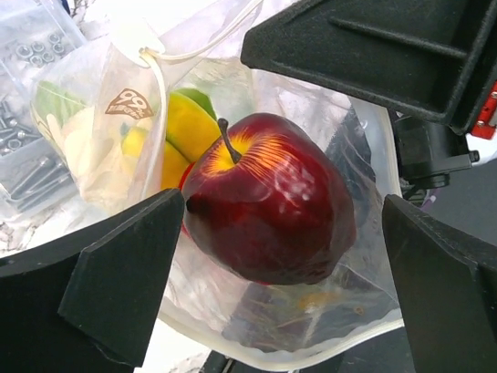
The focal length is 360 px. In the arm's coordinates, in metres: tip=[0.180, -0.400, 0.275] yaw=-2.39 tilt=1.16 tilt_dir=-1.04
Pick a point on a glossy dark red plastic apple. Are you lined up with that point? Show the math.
Glossy dark red plastic apple: pixel (270, 211)
Where the gripper would land if lowered vertically: (279, 203)
Error right in the image ~ -0.007 m
Error up in the image ~ -0.004 m
Image right, in the arm's axes = (cos(yaw), sin(yaw)) = (cos(-2.39), sin(-2.39)) = (-0.731, -0.683)
Image up, in the arm's axes = (-sin(yaw), cos(yaw)) = (0.683, -0.731)
Move = error right * image right + error up * image up = -0.007 * (-0.731, -0.683) + (-0.004) * (0.683, -0.731) = (0.002, 0.008) m
New position = tip + move = (0.180, -0.400) + (0.002, 0.008) = (0.182, -0.392) m
Length of the move = sqrt(0.002**2 + 0.008**2) = 0.008 m
Lined up (within 0.02 m)? 0.008 < 0.02, so yes
